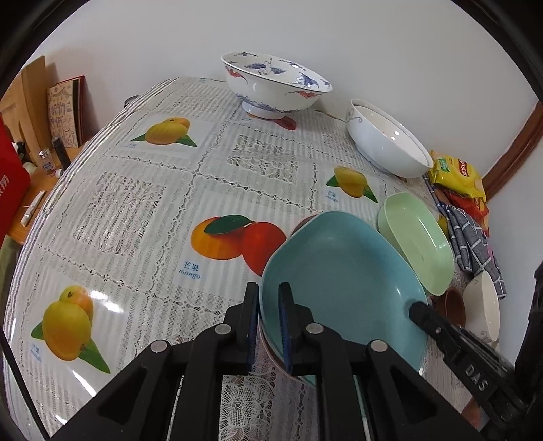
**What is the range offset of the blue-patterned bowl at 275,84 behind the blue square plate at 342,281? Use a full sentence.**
Subtracting the depth of the blue square plate at 342,281 from that of the blue-patterned bowl at 275,84 gives 0.042 m.

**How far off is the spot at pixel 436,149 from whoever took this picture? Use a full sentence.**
Relative to the camera, the spot at pixel 436,149 sits at a depth of 0.404 m.

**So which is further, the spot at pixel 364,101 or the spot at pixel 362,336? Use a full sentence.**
For the spot at pixel 364,101 versus the spot at pixel 362,336, the deeper object is the spot at pixel 364,101.

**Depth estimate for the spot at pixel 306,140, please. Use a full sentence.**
In this image, the depth of the spot at pixel 306,140 is roughly 0.289 m.

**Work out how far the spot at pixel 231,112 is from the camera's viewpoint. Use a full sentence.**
The spot at pixel 231,112 lies at roughly 0.278 m from the camera.

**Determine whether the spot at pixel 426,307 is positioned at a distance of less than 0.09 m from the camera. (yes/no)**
no

